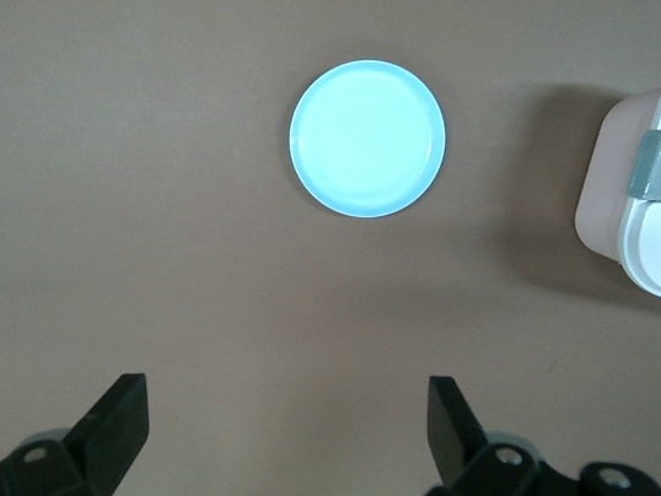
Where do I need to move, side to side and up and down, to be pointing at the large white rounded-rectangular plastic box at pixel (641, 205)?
Right 317 mm; up 53 mm.
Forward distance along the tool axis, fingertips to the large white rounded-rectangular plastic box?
289 mm.
